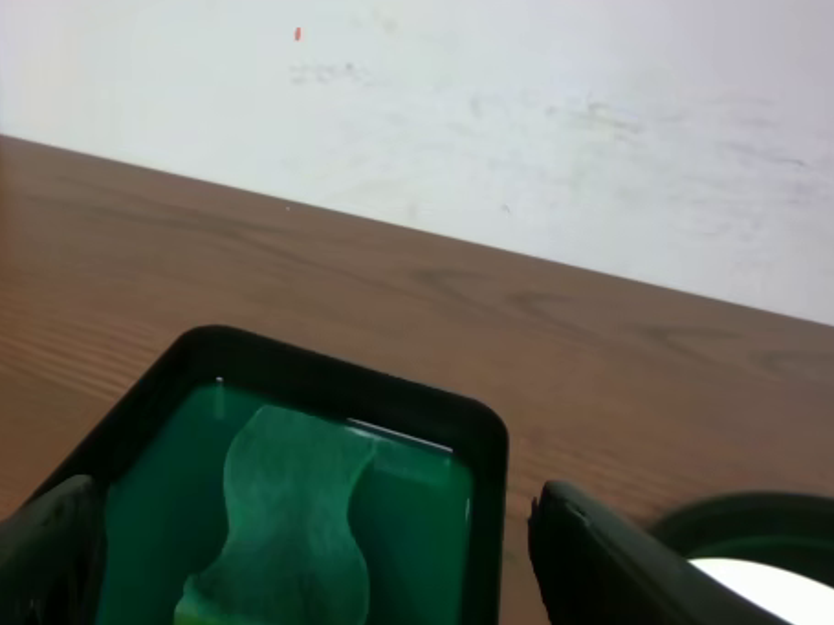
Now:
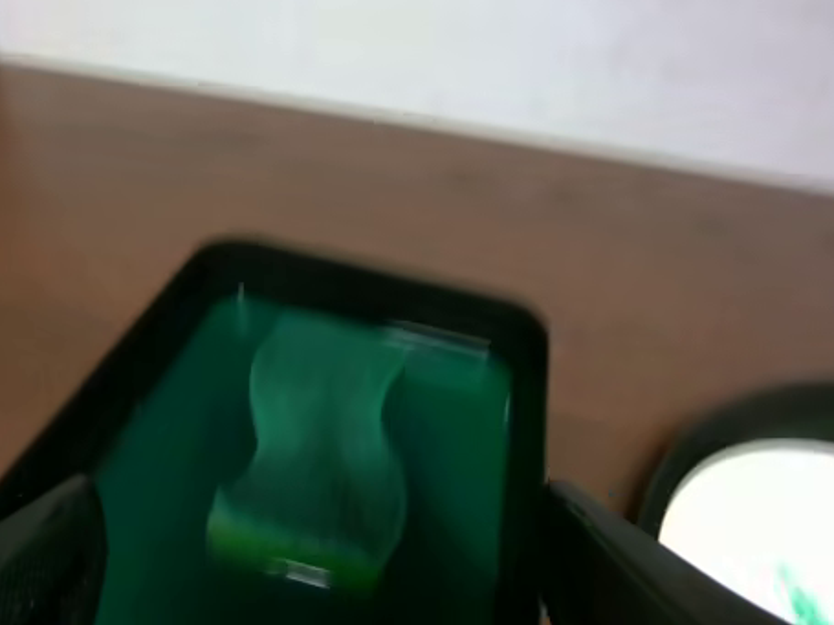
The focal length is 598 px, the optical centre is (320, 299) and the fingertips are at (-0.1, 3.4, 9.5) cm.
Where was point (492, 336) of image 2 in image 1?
[456, 437]
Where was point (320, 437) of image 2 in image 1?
[289, 529]
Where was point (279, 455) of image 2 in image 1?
[248, 546]
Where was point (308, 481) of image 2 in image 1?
[275, 574]
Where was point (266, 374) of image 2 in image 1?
[241, 463]
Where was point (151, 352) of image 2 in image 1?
[130, 434]
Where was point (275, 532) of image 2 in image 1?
out of view
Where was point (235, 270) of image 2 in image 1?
[215, 354]
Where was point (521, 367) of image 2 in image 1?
[482, 470]
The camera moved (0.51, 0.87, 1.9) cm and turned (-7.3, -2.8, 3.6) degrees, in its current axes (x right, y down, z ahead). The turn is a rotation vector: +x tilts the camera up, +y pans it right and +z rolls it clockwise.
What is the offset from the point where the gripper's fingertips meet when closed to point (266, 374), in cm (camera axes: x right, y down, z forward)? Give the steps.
In image 1: (241, 463)
Lens distortion: small
With the camera's turn undone = (241, 463) rotated by (7.3, 2.8, -3.6) degrees = (280, 386)
Parallax in x = 280 − 266 = 14 px
Pixels from centre = 280 − 320 = -40 px
Depth = (focal length × move right − pixels from centre × move ahead) ÷ parallax = (598 × 0.51 − (-40) × 1.9) ÷ 14 = (304.98 − (-76)) ÷ 14 = 380.98 ÷ 14 = 27.2 cm
Right of the camera = (x − centre x) × depth ÷ focal length = (266 − 320) × 27.2 ÷ 598 = -2.5 cm
Down from the camera = (y − centre y) × depth ÷ focal length = (374 − 299) × 27.2 ÷ 598 = 3.4 cm
Offset = (right, down, depth) − fingertips = (-2.5, 3.4, 27.2) − (-0.1, 3.4, 9.5) = (-2.4, 0.0, 17.7) cm
Would closing now pinch that exact spot? no
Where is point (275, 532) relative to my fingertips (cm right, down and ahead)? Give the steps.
In image 1: out of view, so can't triangulate
Depth by eye ≈ 21.3 cm
Right of the camera = (x − centre x) × depth ÷ focal length = (275 − 320) × 21.3 ÷ 598 = -1.6 cm
Down from the camera = (y − centre y) × depth ÷ focal length = (532 − 299) × 21.3 ÷ 598 = 8.3 cm
Offset = (right, down, depth) − fingertips = (-1.6, 8.3, 21.3) − (-0.1, 3.4, 9.5) = (-1.5, 4.9, 11.8) cm
Would closing now pinch that exact spot? no
